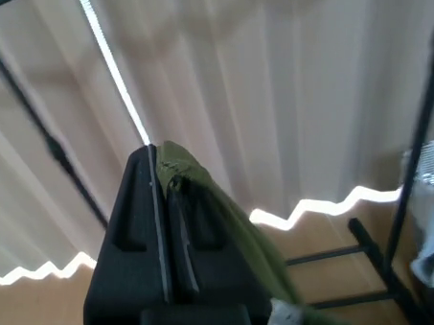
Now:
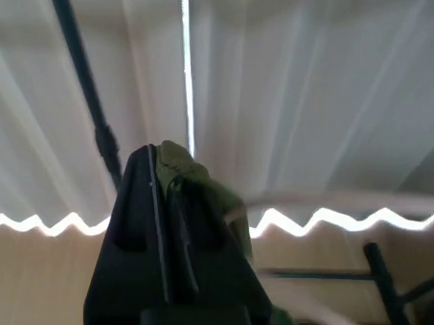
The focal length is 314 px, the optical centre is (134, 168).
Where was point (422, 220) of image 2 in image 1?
[395, 189]
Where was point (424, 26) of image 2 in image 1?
[283, 26]
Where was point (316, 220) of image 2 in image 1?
[300, 212]
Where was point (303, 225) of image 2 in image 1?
[287, 218]
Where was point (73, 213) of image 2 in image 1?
[81, 252]
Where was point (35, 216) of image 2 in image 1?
[49, 262]
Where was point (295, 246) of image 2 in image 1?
[284, 239]
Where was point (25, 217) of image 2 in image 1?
[40, 265]
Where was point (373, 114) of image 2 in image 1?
[287, 99]
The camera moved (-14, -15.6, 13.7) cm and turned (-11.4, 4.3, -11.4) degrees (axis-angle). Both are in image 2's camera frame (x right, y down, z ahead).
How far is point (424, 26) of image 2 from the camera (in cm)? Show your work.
Match in image 1: (283, 26)
Lens distortion: small
Without the rotation = (283, 26) rotated by (11.4, -4.3, 11.4) degrees = (302, -16)
Parallax in x = 302 − 424 = -122 px
Pixels from centre = 302 − 134 = 168 px
Depth = (focal length × move right − pixels from centre × move ahead) / parallax = (314 × (-14) − 168 × 13.7) / (-122) = (-4396 − 2301.6) / (-122) = -6697.6 / (-122) = 54.9 cm
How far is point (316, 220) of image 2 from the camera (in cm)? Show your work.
Match in image 1: (300, 212)
Lens distortion: small
Without the rotation = (300, 212) rotated by (11.4, -4.3, 11.4) degrees = (263, 177)
Parallax in x = 263 − 316 = -53 px
Pixels from centre = 263 − 134 = 129 px
Depth = (focal length × move right − pixels from centre × move ahead) / parallax = (314 × (-14) − 129 × 13.7) / (-53) = (-4396 − 1767.3) / (-53) = -6163.3 / (-53) = 116.3 cm
